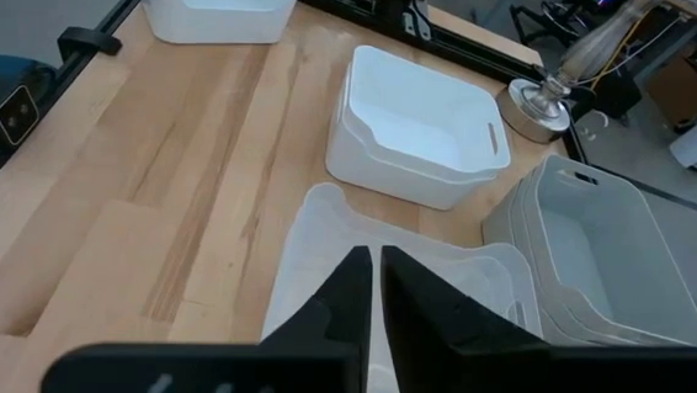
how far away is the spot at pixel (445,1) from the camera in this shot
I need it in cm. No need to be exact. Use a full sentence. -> The camera is separated from the spot at pixel (445,1) by 298 cm.
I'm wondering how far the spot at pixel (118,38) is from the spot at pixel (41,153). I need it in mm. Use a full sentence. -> Between the spot at pixel (41,153) and the spot at pixel (118,38), the distance is 195 mm.
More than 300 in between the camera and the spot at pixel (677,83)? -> no
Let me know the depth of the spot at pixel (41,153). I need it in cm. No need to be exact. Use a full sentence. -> The camera is separated from the spot at pixel (41,153) by 36 cm.
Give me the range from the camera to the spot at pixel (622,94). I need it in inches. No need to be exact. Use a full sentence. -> Relative to the camera, the spot at pixel (622,94) sits at a depth of 111 in.
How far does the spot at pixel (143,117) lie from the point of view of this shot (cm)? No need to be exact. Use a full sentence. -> The camera sees the spot at pixel (143,117) at a depth of 43 cm.
